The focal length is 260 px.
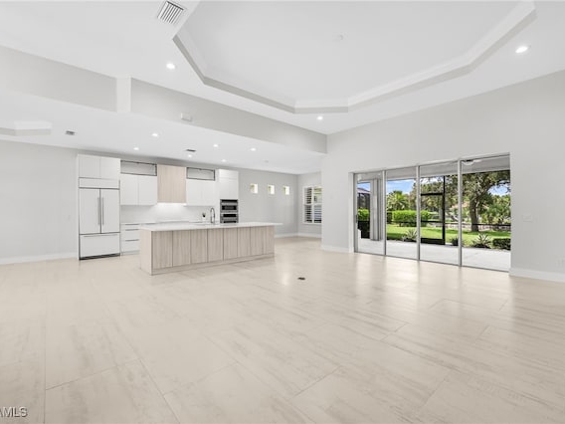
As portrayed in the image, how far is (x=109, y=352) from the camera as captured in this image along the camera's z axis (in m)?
2.21

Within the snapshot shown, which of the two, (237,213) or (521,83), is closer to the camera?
(521,83)

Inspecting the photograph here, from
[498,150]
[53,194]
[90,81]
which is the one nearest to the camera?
[90,81]

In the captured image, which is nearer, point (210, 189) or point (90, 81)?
point (90, 81)

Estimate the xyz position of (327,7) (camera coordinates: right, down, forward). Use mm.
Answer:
(546, -2495, 3222)

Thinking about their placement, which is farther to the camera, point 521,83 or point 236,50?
point 521,83

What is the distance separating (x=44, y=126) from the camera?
583 centimetres

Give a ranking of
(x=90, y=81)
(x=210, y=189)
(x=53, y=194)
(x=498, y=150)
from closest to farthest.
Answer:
(x=90, y=81) < (x=498, y=150) < (x=53, y=194) < (x=210, y=189)

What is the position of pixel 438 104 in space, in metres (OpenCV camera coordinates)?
(3.33, -2.32, 5.73)

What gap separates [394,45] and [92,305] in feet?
18.4

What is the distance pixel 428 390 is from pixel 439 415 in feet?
0.73

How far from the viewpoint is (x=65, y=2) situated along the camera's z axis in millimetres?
2881

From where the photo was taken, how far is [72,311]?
124 inches

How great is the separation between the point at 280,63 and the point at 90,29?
8.79ft

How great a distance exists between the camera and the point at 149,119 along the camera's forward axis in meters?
4.82

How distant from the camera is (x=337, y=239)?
25.7 feet

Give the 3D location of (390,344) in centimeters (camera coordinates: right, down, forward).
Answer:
(96, 119, 237)

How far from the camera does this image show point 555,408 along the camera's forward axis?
1.63 meters

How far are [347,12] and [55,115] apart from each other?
5.16m

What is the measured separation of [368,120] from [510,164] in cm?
308

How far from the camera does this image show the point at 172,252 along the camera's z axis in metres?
5.14

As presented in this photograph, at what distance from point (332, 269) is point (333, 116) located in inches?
142

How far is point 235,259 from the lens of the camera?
6134 mm
